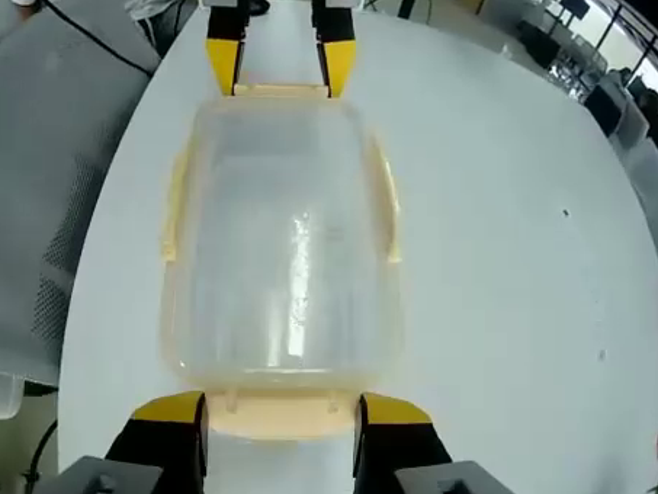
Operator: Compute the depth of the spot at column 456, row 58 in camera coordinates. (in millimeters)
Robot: About 484 mm
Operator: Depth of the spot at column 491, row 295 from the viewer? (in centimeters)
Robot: About 26.5 cm
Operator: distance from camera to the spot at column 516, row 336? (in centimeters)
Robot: About 25.3 cm
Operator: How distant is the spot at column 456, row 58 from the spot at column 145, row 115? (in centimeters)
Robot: About 55.5 cm
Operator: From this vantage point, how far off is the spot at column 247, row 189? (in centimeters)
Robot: About 20.8 cm
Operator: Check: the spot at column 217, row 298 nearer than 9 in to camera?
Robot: Yes
